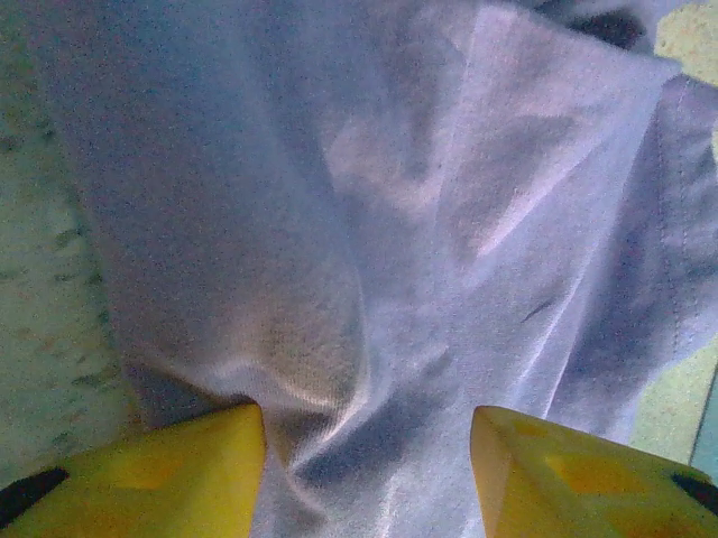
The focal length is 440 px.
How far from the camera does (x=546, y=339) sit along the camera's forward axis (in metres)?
0.150

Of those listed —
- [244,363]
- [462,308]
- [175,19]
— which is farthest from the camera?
[462,308]

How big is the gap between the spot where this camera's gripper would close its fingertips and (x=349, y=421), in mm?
15

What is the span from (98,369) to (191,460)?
0.084 ft

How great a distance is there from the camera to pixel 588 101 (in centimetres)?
13.1

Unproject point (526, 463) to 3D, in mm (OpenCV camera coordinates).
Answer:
(25, 30, 66)

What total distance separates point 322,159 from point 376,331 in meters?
0.044

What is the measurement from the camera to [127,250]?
0.246 feet

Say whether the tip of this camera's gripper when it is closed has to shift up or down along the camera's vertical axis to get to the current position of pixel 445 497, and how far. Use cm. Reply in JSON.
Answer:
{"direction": "down", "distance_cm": 3.8}

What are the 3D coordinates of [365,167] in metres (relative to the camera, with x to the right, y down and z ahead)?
(0.001, -0.023, 0.098)

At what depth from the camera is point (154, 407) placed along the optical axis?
0.268 feet

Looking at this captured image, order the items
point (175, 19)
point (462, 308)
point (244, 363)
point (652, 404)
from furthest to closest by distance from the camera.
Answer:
1. point (652, 404)
2. point (462, 308)
3. point (244, 363)
4. point (175, 19)

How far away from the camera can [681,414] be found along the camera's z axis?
35.4 cm

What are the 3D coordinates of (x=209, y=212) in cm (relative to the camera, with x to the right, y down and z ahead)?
(-2.7, -1.0, 7.9)

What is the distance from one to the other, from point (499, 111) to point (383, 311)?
6.1cm

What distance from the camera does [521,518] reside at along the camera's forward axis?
0.215 ft

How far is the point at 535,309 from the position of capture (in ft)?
0.466

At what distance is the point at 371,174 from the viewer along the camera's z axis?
0.327 feet

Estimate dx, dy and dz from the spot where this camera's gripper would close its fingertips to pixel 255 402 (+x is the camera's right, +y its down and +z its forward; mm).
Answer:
(-23, -6, -3)

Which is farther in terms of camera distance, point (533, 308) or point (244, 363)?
point (533, 308)

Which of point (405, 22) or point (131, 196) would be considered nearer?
point (131, 196)

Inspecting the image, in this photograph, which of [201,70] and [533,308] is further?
[533,308]

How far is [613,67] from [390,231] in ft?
0.301

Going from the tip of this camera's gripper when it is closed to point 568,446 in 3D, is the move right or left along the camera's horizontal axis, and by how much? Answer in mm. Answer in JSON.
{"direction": "right", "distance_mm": 33}

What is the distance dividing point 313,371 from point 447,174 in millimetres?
59

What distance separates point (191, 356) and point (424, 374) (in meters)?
0.065

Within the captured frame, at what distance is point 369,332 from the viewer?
0.356 ft
